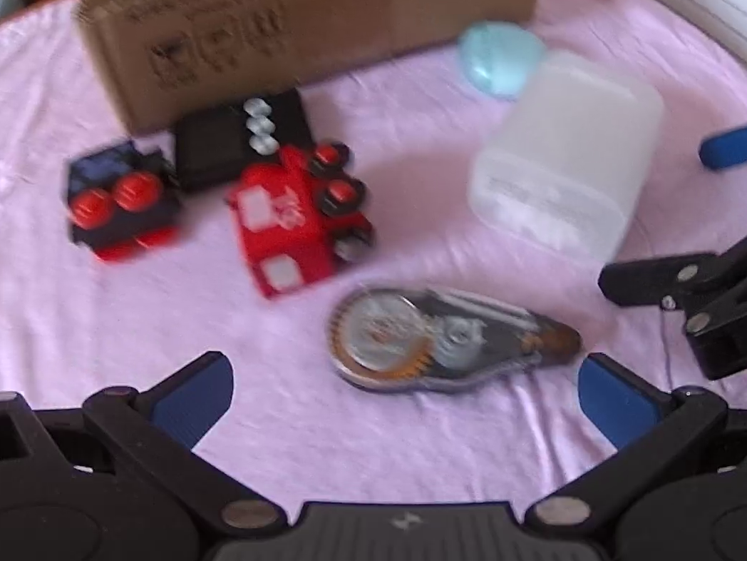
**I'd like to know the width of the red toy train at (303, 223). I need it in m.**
I'd say 0.048 m.

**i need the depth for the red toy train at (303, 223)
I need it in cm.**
I'd estimate 18.3 cm.

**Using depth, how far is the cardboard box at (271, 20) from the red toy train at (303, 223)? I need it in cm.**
About 11.8 cm, straight-line.

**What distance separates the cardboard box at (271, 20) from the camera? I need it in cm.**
Close to 23.8 cm.

